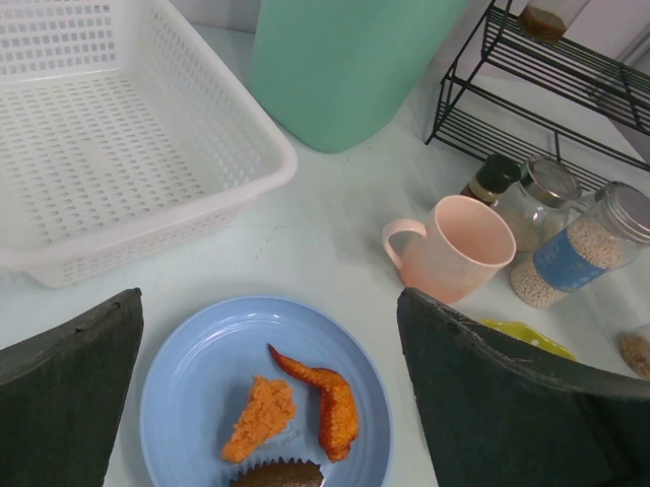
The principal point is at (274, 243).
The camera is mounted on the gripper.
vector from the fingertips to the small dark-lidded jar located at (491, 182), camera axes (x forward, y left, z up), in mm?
(328, -239, 87)
